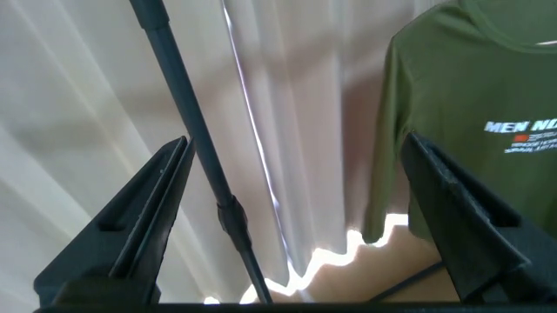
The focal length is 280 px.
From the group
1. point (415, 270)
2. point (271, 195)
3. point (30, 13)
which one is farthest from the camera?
point (415, 270)

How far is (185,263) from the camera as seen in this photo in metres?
0.841

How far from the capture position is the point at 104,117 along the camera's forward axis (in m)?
0.490

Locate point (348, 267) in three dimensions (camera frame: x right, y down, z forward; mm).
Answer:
(275, 426, 1068)

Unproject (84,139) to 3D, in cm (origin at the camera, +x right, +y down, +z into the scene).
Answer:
(-34.5, -3.0, 50.2)

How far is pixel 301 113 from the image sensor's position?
0.640 meters

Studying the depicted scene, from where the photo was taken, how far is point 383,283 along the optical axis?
1009 mm

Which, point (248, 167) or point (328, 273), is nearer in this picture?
point (248, 167)

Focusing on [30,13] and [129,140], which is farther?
[129,140]

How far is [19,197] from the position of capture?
51.9 centimetres

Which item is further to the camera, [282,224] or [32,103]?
[282,224]

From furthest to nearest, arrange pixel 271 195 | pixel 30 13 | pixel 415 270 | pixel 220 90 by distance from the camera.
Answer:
1. pixel 415 270
2. pixel 271 195
3. pixel 220 90
4. pixel 30 13

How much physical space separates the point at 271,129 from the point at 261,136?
0.028m

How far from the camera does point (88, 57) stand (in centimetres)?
42.4

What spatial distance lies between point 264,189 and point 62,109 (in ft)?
1.406

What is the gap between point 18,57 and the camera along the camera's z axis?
39.7 centimetres

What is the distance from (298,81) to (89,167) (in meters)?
0.445

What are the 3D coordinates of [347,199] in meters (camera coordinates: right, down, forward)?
(0.222, 0.135, 0.875)

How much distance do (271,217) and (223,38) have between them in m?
0.484

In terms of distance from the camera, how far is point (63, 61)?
16.52 inches

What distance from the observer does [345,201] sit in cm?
87.0

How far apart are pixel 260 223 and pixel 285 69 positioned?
0.430 meters

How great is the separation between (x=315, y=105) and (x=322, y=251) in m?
0.674
